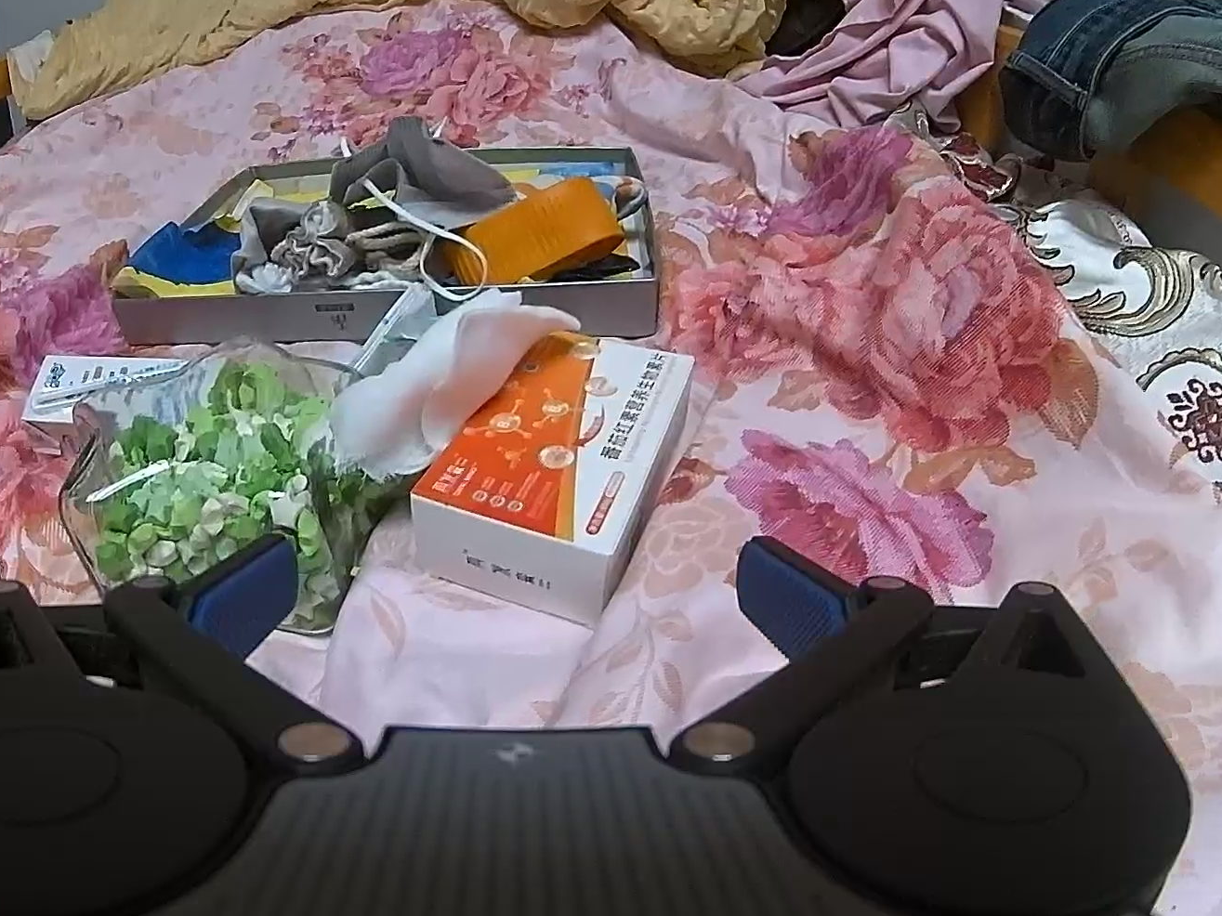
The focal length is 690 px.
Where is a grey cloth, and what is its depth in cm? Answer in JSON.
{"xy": [435, 180], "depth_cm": 35.7}
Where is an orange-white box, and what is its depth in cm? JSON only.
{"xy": [533, 507], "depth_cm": 23.6}
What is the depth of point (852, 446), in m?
0.280
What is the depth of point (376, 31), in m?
0.767
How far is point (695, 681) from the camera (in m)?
0.179
